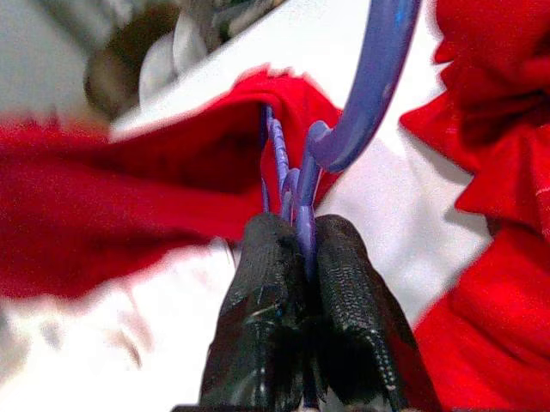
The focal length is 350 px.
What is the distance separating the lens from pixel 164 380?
0.691 ft

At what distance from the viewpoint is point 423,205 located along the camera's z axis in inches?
7.61

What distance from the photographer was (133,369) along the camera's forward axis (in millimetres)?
226

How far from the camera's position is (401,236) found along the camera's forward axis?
0.614 feet

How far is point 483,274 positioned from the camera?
0.456 ft

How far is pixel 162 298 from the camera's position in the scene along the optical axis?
25.7cm

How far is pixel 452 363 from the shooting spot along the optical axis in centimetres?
13.5

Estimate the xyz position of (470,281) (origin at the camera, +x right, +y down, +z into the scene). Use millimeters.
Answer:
(79, 32, 140)

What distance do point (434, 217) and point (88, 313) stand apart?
275mm

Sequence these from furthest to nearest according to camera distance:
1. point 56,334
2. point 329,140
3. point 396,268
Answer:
1. point 56,334
2. point 396,268
3. point 329,140

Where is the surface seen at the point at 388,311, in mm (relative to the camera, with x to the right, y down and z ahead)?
(21, 19, 63)

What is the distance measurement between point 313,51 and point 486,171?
293mm

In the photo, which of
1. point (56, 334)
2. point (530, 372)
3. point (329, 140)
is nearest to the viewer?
point (329, 140)

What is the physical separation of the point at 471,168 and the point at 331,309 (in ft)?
0.497

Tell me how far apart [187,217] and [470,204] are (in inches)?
6.17

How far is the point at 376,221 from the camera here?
0.201 metres

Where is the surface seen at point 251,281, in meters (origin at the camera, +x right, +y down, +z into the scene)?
(-0.005, 0.015, 0.066)

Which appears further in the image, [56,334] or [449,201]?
[56,334]

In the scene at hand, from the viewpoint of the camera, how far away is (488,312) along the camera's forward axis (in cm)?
12.7

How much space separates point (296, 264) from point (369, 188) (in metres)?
0.161

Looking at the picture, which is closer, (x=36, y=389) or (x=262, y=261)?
(x=262, y=261)

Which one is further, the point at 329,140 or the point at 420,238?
the point at 420,238

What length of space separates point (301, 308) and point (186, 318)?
19.0 centimetres
